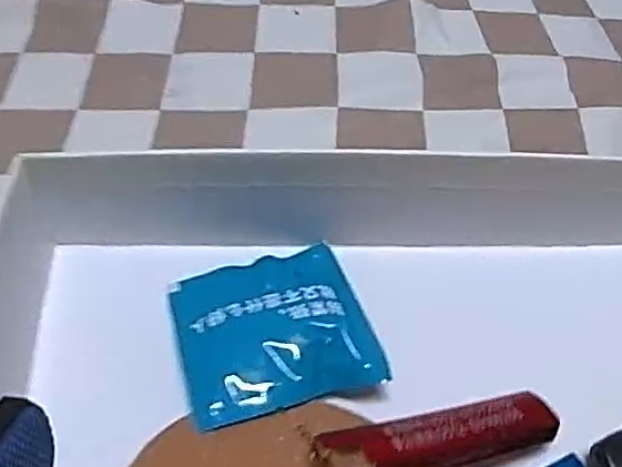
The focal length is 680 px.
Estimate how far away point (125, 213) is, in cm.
24.1
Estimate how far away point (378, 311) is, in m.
0.25
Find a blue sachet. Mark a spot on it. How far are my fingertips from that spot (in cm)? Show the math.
Where the fingertips would meet: at (330, 386), depth ≈ 13.1 cm
Blue sachet: at (273, 332), depth ≈ 22.5 cm
Ahead = object depth - fingertip depth = 22.5 - 13.1 = 9.4 cm
Right of the fingertips ≈ -1.9 cm
Down from the fingertips ≈ 0.7 cm
Distance = sqrt(ahead^2 + right^2 + down^2) = sqrt(9.4^2 + (-1.9)^2 + 0.7^2) = 9.6 cm
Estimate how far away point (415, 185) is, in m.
0.24
